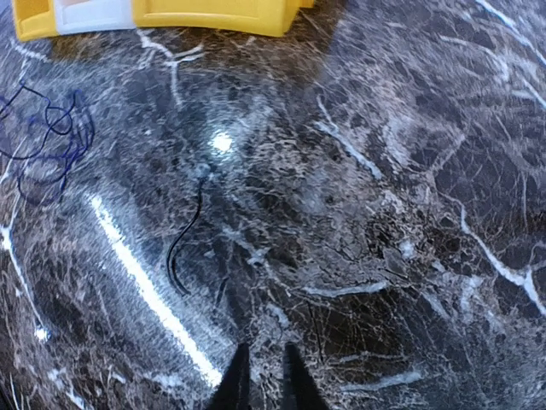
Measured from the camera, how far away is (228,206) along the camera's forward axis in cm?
15.8

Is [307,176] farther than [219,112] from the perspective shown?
No

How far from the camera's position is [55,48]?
0.25m

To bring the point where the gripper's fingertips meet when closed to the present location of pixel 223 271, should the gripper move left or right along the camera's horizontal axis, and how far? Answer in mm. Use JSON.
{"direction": "left", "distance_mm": 22}

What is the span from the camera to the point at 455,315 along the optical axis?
4.73 inches

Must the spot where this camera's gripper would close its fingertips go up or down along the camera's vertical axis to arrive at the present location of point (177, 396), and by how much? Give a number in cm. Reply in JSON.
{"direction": "down", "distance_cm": 5.8}

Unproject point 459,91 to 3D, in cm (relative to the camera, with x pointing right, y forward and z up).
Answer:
(12.1, 14.5, 7.1)

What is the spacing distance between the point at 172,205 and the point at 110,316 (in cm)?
8.2

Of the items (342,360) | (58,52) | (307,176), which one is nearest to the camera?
(342,360)

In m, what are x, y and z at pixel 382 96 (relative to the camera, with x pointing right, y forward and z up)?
(0.069, 0.154, 0.064)

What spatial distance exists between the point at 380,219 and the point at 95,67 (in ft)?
0.86

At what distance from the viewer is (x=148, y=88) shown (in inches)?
7.55

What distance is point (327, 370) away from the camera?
0.420 ft

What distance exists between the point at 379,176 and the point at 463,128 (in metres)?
0.06

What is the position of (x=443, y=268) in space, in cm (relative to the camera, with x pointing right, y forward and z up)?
(9.0, 12.7, -3.2)

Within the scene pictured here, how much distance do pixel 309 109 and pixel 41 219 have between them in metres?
0.22

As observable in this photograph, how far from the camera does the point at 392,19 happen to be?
0.17m

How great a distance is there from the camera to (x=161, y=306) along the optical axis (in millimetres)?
153

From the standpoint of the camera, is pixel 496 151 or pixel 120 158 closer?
pixel 496 151

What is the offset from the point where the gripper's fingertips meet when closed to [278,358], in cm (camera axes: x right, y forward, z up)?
(0.6, 4.1, -2.5)

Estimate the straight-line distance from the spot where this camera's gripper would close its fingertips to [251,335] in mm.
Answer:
49

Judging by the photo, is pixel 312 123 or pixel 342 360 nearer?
pixel 342 360

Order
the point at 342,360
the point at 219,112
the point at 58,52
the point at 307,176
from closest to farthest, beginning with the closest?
the point at 342,360, the point at 307,176, the point at 219,112, the point at 58,52

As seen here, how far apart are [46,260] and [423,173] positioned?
26.2cm

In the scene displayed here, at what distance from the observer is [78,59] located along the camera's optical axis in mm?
227

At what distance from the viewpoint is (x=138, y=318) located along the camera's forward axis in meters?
0.15

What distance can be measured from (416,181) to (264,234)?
8.6 cm
